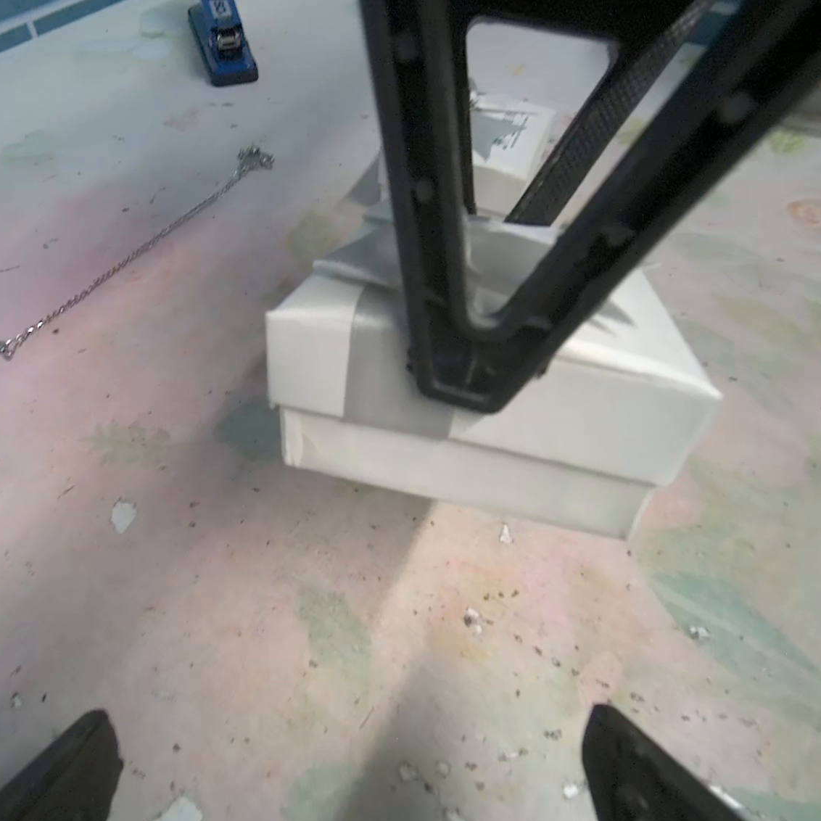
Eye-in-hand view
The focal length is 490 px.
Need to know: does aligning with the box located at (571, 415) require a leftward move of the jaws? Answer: No.
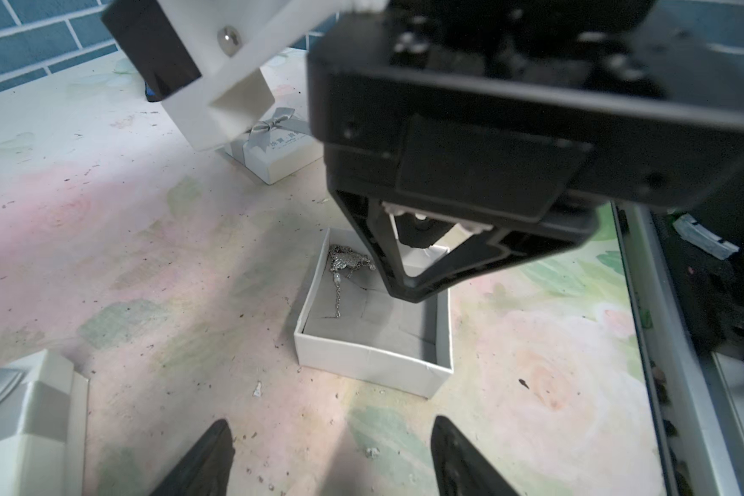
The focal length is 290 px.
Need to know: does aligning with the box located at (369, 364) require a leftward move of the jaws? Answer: No.
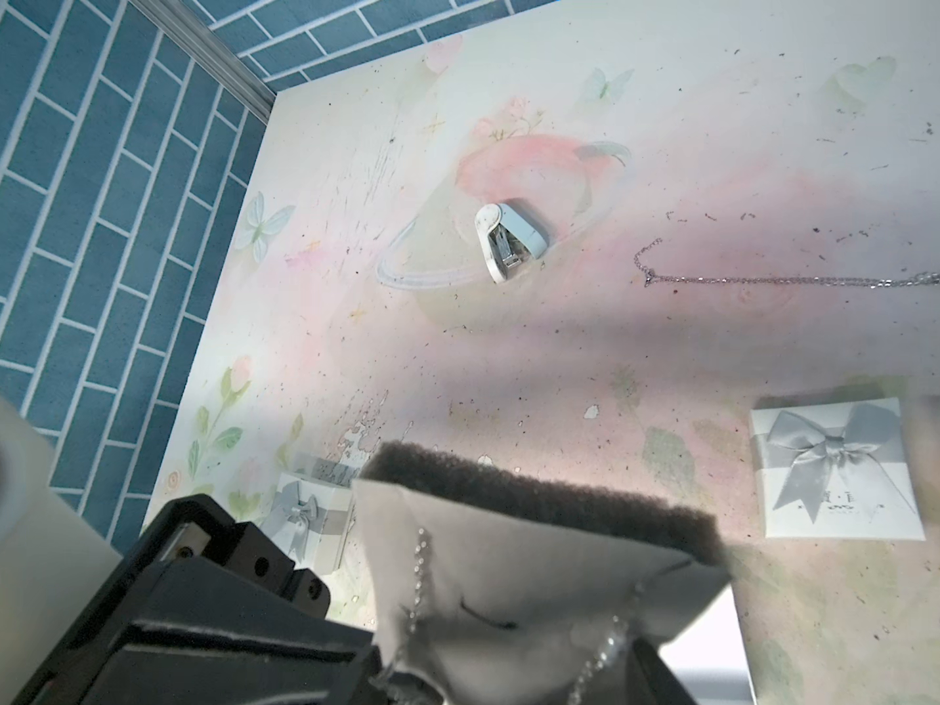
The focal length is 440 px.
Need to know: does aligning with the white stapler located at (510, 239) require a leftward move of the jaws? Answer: No.
